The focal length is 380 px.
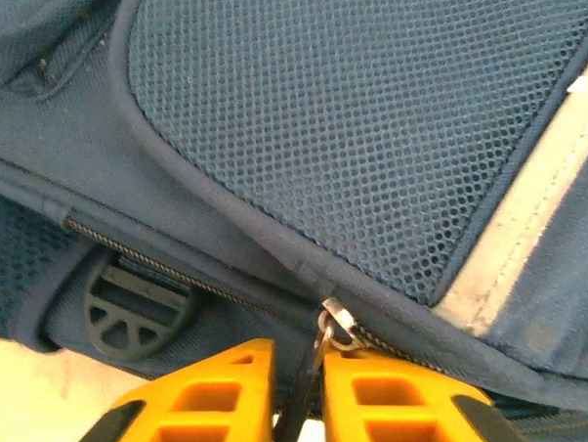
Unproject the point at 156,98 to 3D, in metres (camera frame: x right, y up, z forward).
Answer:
(-0.032, 0.029, 0.088)

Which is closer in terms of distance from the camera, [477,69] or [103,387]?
[477,69]

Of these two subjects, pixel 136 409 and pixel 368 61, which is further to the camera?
pixel 368 61

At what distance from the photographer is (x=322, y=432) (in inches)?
5.58

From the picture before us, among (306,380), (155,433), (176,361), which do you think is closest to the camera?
(155,433)

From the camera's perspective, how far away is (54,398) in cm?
13.6

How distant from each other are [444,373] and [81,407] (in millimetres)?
128

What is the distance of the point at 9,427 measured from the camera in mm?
132

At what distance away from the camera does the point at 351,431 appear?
0.056 m

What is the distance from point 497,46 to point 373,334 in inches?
2.95

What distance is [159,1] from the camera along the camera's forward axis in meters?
0.095

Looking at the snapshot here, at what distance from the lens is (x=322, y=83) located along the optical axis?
0.089 m

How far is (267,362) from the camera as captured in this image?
7.8 cm

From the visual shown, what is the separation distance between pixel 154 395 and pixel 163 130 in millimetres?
54

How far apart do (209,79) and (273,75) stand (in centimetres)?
1.5

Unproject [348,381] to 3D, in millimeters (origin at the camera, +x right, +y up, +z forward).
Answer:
(10, -29, 69)

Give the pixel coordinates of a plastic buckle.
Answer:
(140, 310)

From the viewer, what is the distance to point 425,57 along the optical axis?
0.305 ft
